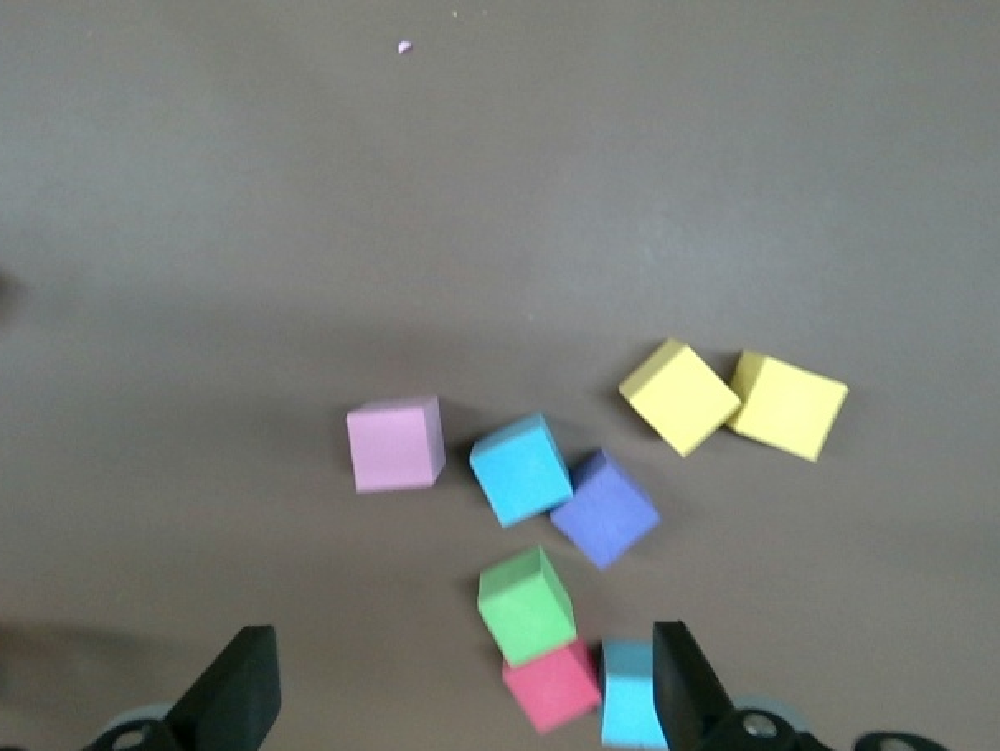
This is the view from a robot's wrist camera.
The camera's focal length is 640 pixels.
If you index the photo as a matrix with rows counted from the top, does the light blue cube at <517, 462> sit in an earlier row than the pink block at <555, 685>? yes
Nudging the light pink cube at <396, 436> sideways with fingers on its left side in the camera's view: toward the gripper or away from the gripper? toward the gripper
Would the yellow cube at <675, 392> have to move rightward in the picture to reach its centre? no
Is a leftward move in the image the correct choice for getting from the yellow cube at <675, 392> to the light blue cube at <517, 462>? yes
Turn the image upside down: which of the light pink cube at <396, 436> or the pink block at <555, 685> would now appear lower? the light pink cube
Copying the photo's arrangement of the light pink cube at <396, 436> and the pink block at <555, 685> onto a shelf, which side would the pink block at <555, 685> occupy, left or right? right
